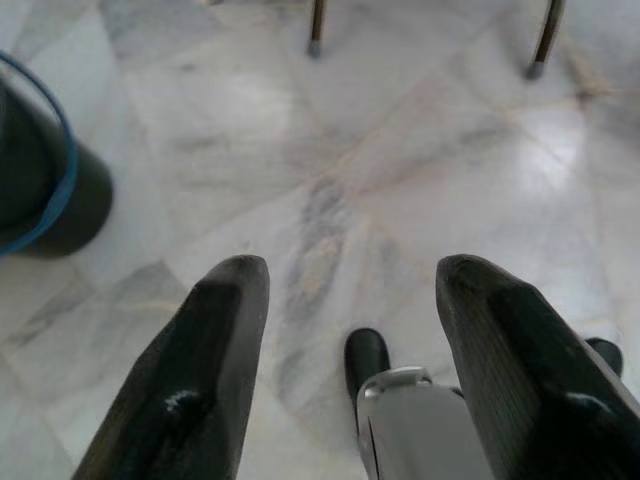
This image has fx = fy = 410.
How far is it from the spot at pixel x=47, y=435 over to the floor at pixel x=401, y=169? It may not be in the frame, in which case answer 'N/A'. 76.0 centimeters.
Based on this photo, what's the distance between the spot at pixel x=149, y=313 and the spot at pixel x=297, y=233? 29.5 centimeters.
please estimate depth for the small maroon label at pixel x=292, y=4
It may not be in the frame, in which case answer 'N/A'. N/A
